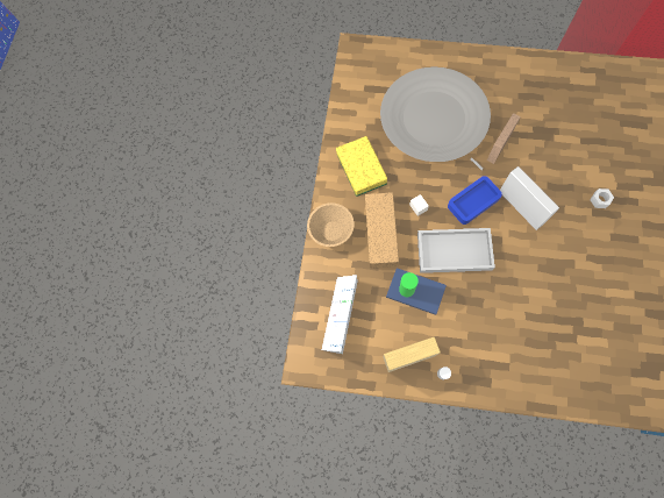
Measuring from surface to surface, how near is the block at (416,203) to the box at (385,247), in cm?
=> 3.3
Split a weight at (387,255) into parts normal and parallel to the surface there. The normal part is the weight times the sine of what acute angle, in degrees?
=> 89
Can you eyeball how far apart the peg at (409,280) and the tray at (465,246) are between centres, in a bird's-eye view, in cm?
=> 11.8
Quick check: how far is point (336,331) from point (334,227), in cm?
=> 20.4
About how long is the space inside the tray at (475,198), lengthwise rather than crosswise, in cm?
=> 8.0
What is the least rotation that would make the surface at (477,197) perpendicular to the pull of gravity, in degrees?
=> 1
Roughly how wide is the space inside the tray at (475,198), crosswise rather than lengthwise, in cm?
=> 3.9
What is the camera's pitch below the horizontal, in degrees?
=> 70
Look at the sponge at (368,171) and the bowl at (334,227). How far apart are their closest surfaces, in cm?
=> 4.5
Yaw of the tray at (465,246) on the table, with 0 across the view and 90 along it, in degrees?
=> 0
